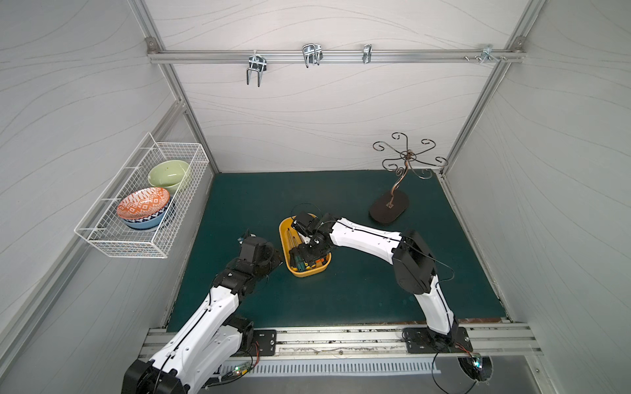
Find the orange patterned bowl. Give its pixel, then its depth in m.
(140, 204), 0.645 m
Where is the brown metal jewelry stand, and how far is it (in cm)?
(391, 206), 107.2 cm
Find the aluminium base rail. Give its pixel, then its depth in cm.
(306, 345), 75.8 cm
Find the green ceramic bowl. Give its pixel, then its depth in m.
(169, 174), 0.749 m
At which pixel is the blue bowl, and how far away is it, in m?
(149, 222), 0.583 m
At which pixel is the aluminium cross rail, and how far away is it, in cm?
(154, 56), 78.2 cm
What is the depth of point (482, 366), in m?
0.723
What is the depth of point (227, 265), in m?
0.631
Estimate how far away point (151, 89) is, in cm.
78.2
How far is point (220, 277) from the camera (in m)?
0.579
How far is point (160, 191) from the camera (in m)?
0.651
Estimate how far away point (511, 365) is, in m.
0.719
